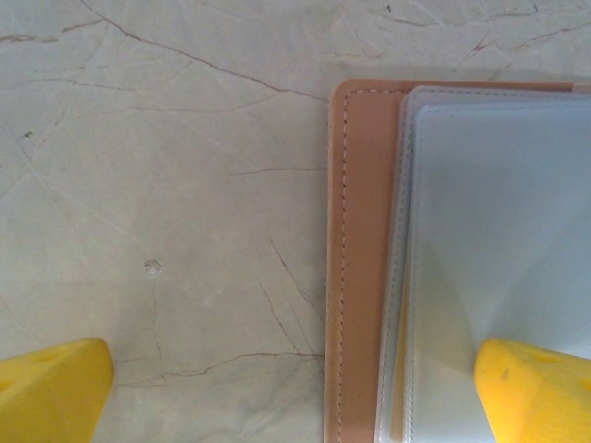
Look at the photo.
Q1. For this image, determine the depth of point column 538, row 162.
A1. approx. 9.0 centimetres

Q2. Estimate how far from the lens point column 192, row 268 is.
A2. approx. 9.4 centimetres

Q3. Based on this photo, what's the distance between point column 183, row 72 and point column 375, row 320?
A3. approx. 8.0 centimetres

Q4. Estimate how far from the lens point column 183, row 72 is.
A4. approx. 8.8 centimetres

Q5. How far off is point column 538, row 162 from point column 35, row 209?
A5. approx. 12.7 centimetres

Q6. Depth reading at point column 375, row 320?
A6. approx. 9.6 centimetres

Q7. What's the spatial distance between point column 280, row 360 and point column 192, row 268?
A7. approx. 3.5 centimetres

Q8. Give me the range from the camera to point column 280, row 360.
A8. approx. 9.9 centimetres

